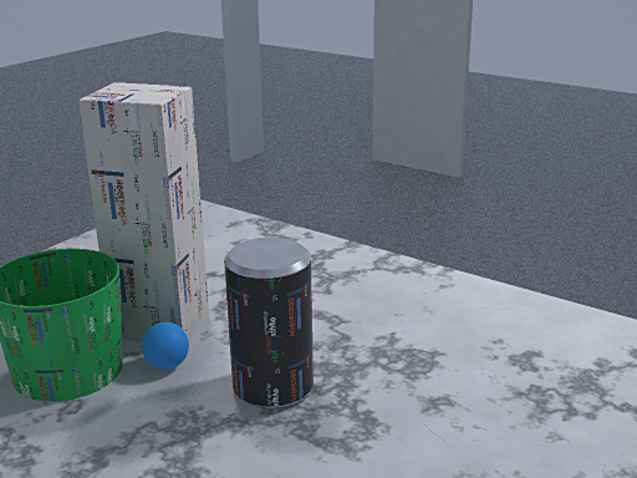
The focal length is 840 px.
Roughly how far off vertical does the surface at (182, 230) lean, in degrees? 0
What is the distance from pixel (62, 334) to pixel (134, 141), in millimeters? 162
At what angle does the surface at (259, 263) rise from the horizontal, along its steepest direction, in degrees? 1
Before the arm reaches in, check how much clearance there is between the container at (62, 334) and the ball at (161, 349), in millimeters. 17
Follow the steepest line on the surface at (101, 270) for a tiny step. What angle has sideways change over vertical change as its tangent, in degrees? 4
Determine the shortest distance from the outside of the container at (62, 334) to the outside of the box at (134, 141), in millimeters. 7
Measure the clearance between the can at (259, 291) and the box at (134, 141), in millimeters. 72
